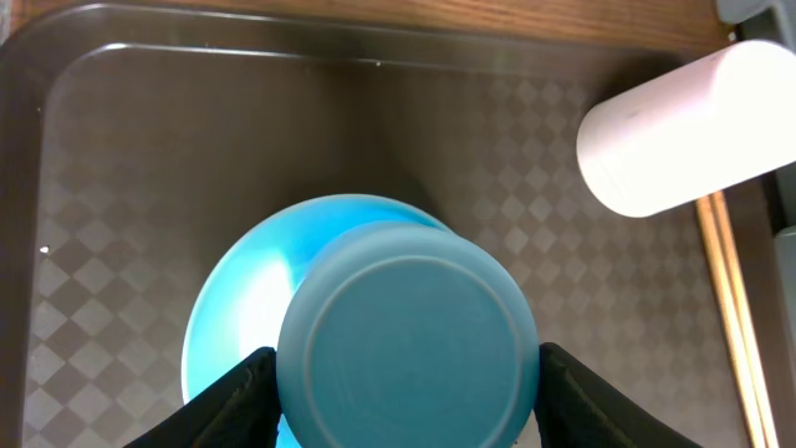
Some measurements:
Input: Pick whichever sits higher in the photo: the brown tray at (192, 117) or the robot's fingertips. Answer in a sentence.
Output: The brown tray at (192, 117) is higher in the photo.
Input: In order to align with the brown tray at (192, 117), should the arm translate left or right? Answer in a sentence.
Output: Relative to the gripper, the brown tray at (192, 117) is on the left.
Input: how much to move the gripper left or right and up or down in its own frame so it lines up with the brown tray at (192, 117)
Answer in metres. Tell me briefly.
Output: Go 0.100 m left and 0.033 m up.
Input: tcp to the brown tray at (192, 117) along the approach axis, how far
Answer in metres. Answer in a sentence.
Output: To be level with the brown tray at (192, 117), the gripper must still advance 0.125 m.
